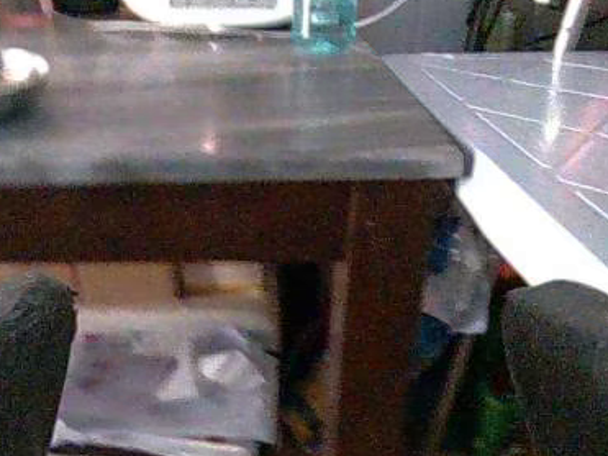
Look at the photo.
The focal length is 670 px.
Operator: Depth check: which is nearer the camera, the spot at pixel (400, 335) or the spot at pixel (318, 54)?
Robot: The spot at pixel (400, 335).
Operator: Depth to the spot at pixel (84, 91), please.
Robot: Approx. 56.4 cm.
Operator: Need the farther of the spot at pixel (27, 207) and the spot at pixel (108, 364) from the camera.
Robot: The spot at pixel (108, 364).
Operator: Guess how far the spot at pixel (31, 207) is from the lens.
Robot: Approx. 43.5 cm.
Operator: What's the camera's distance to the spot at pixel (572, 189)?
Robot: Approx. 38.7 cm.
Operator: Quick check: how far is the spot at pixel (108, 364) from the spot at pixel (84, 91)?
Robot: Approx. 48.1 cm.
Operator: Straight-line distance, the spot at pixel (31, 207) to the spot at pixel (318, 54)?
Robot: Approx. 37.7 cm.
